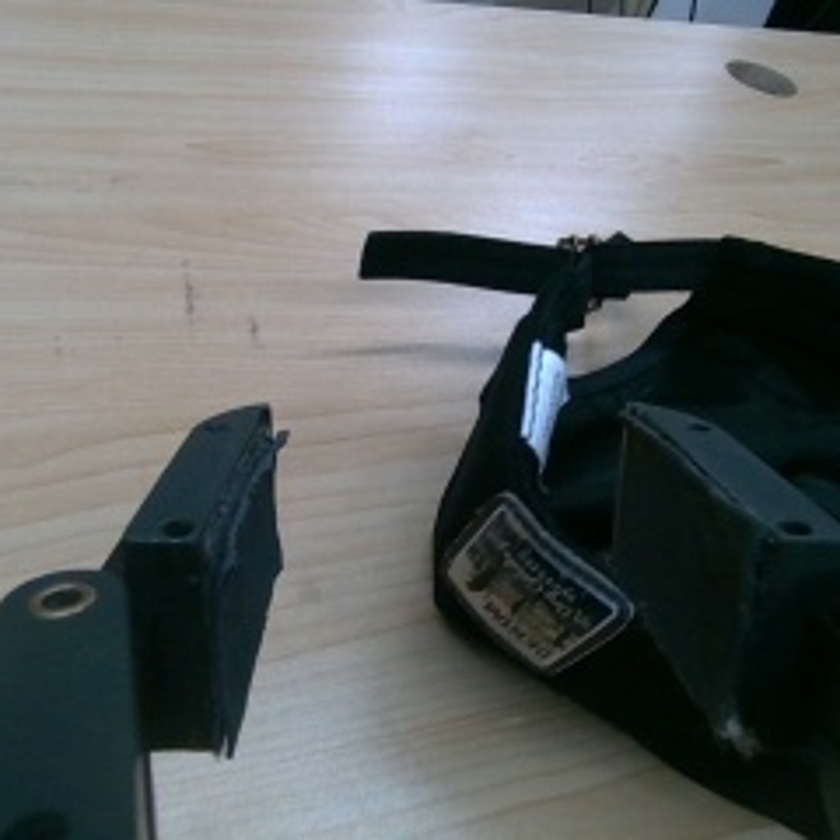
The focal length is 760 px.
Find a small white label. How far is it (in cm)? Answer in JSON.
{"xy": [544, 397], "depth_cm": 16.0}
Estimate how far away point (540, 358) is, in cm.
16.5
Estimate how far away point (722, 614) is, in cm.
7.6
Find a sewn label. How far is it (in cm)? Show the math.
Position in the image: (551, 607)
Endpoints: (465, 532), (593, 646)
Apparent size = √((593 − 465)² + (646 − 532)²) = 171 px
Physical size ≈ 3.2 cm
Depth = focal length × physical size / apparent size = 760 × 3.2 / 171 = 14.2 cm
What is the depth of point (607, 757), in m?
0.181
